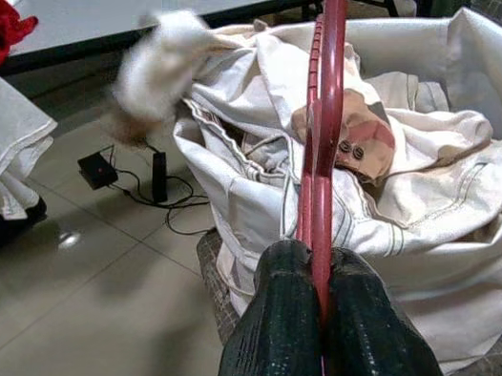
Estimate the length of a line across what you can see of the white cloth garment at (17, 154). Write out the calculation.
True size ~ 21.1 cm
Edges: (17, 91), (17, 219)
Size in the image = 219 - 91 = 128 px
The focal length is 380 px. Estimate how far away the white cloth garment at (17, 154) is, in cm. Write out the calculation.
Depth = focal length * true size / size in the image = 380 * 21.1 / 128 = 62.6 cm
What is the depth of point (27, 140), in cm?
63.8
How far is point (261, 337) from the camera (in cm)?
6.3
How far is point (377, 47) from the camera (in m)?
0.48
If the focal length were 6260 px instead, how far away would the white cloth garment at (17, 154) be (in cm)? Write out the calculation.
Depth = focal length * true size / size in the image = 6260 * 21.1 / 128 = 1031.9 cm
